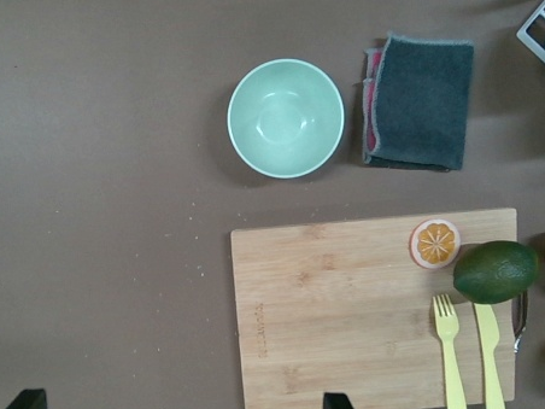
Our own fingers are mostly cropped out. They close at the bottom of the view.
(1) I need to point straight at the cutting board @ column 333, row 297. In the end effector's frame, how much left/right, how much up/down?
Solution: right: 5.8 inches / down: 2.3 inches
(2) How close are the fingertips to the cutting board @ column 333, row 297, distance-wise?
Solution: 16.0 inches
